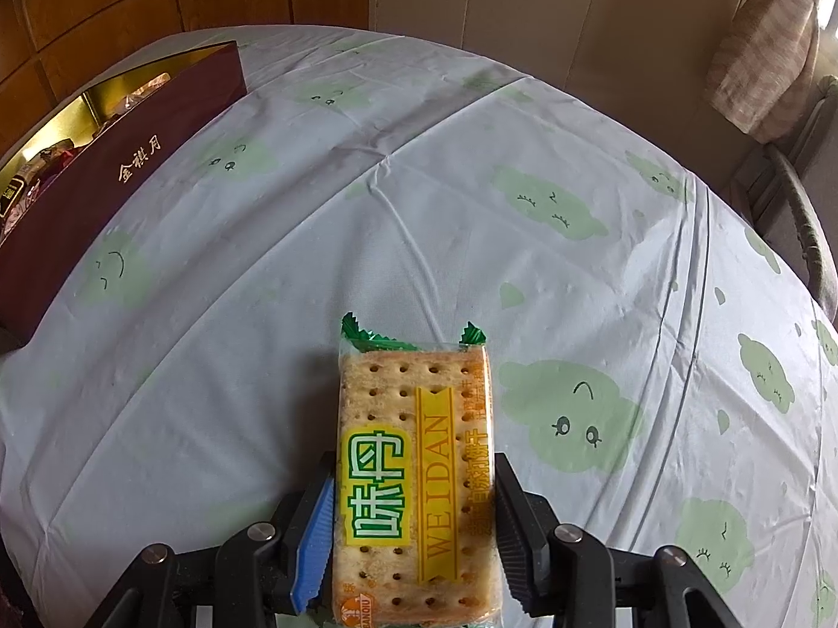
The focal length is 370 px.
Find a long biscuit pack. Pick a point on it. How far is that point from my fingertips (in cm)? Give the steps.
Where the fingertips would meet: pixel (417, 464), depth ≈ 12.9 cm
Long biscuit pack: pixel (416, 569), depth ≈ 9.0 cm
Ahead = object depth - fingertip depth = 9.0 - 12.9 = -3.9 cm
Right of the fingertips ≈ 0.0 cm
Down from the fingertips ≈ 2.0 cm
Total distance = sqrt(ahead^2 + right^2 + down^2) = sqrt((-3.9)^2 + 0.0^2 + 2.0^2) = 4.4 cm
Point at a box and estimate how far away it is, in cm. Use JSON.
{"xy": [165, 128], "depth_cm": 16.9}
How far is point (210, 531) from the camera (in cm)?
10.3
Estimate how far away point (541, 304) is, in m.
0.15
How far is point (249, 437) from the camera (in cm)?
11.9
